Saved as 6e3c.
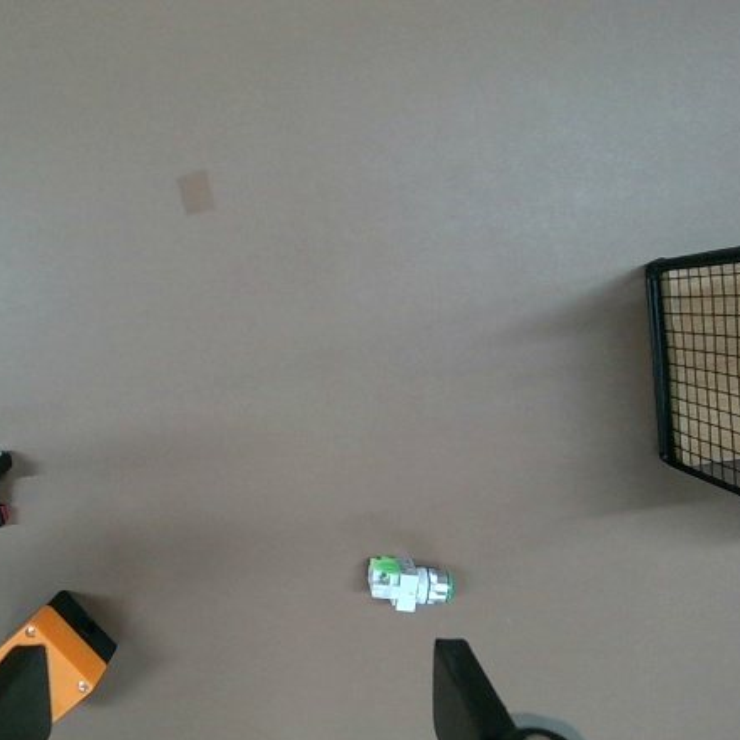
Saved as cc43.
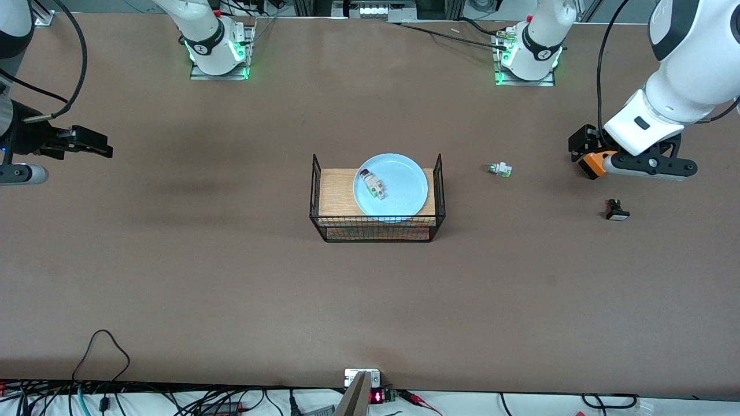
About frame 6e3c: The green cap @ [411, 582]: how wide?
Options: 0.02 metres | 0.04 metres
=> 0.04 metres
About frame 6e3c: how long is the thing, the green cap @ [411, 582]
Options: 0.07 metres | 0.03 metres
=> 0.07 metres
